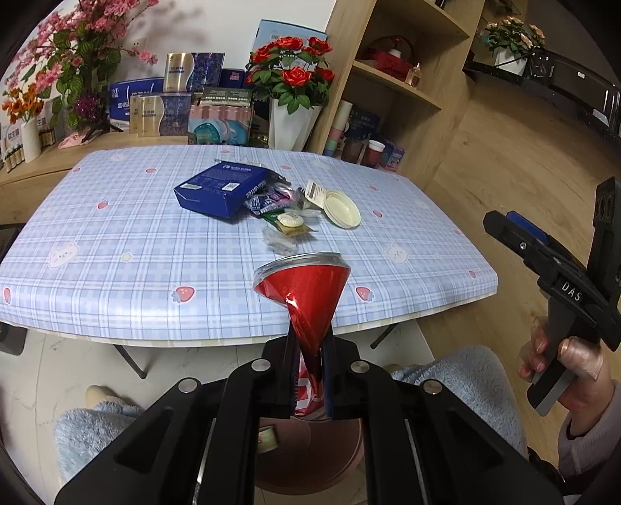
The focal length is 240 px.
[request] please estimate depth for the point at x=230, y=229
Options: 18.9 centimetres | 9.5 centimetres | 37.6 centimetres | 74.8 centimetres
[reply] 37.6 centimetres
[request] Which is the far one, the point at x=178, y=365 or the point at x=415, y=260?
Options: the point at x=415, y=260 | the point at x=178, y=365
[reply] the point at x=178, y=365
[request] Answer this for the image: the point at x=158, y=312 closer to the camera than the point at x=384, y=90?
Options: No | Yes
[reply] Yes
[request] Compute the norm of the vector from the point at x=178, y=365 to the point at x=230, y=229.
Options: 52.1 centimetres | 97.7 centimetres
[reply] 52.1 centimetres
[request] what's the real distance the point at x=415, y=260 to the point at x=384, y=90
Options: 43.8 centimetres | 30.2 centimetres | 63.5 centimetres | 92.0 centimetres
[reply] 92.0 centimetres
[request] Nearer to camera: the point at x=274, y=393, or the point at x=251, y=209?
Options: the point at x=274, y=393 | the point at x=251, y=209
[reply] the point at x=274, y=393
